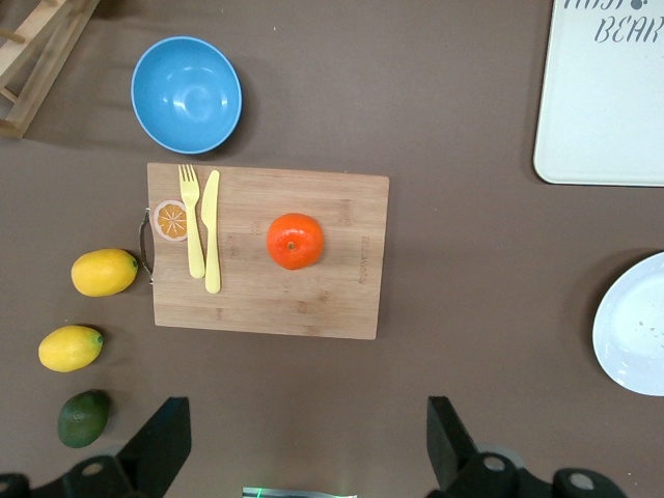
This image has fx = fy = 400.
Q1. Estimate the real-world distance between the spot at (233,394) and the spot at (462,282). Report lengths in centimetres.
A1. 38.9 cm

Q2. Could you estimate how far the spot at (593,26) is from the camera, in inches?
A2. 20.1 in

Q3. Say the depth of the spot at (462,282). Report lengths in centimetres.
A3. 58.6 cm

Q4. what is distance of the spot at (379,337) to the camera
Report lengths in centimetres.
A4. 60.4 cm

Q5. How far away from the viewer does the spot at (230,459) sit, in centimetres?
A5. 65.3 cm

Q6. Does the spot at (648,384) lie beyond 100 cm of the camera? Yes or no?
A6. No

